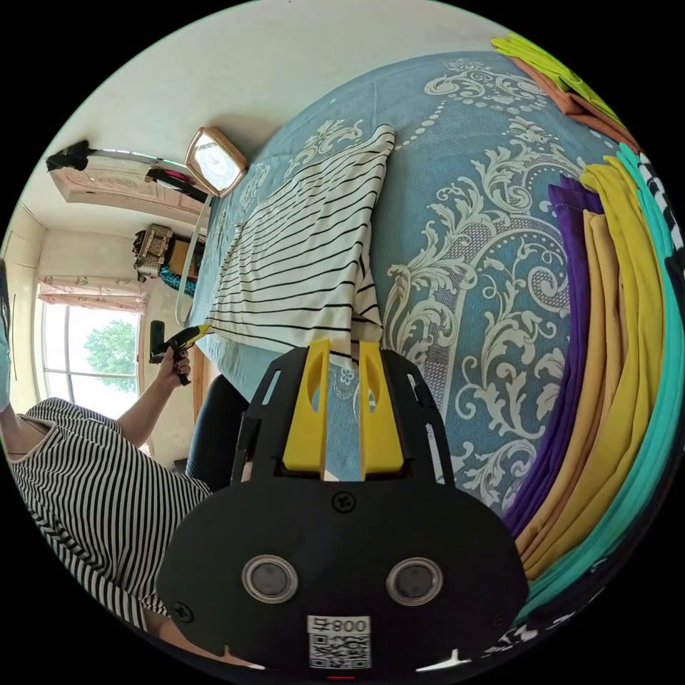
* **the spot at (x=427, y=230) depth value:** 0.208 metres
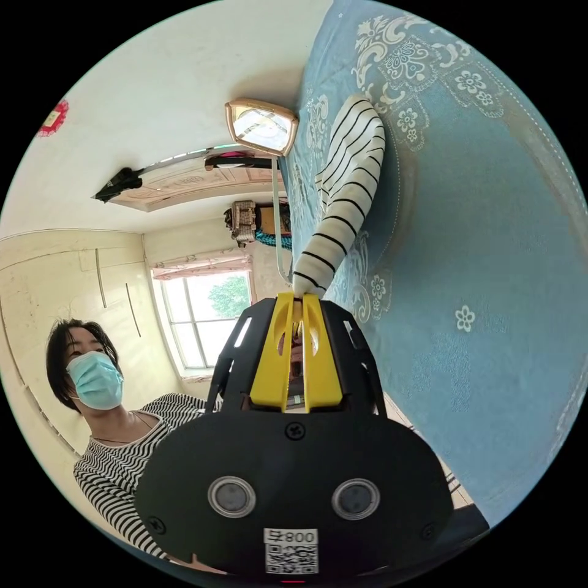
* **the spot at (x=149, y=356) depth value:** 3.202 metres
